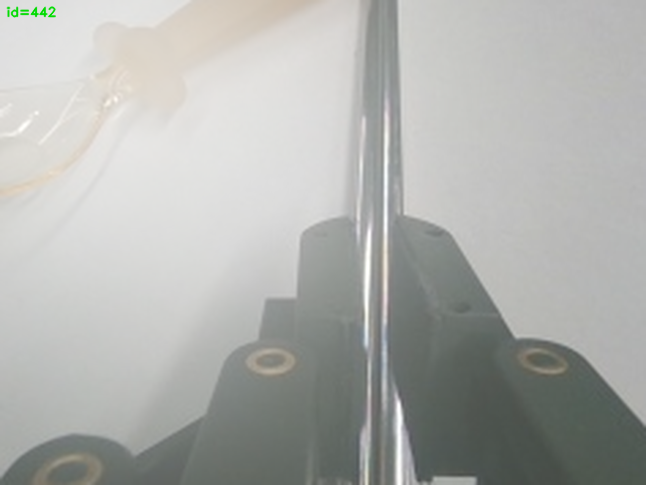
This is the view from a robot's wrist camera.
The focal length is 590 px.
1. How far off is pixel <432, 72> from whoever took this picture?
15.7 cm
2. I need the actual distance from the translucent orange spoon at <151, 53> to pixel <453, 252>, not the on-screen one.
8.1 cm
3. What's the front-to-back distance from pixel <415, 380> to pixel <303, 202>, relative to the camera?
5.2 cm
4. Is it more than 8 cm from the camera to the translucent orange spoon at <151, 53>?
yes
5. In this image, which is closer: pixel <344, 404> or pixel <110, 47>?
pixel <344, 404>
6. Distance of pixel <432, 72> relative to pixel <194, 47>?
6.3 cm
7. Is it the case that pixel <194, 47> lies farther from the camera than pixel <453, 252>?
yes
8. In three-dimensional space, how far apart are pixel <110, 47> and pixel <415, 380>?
9.9 cm
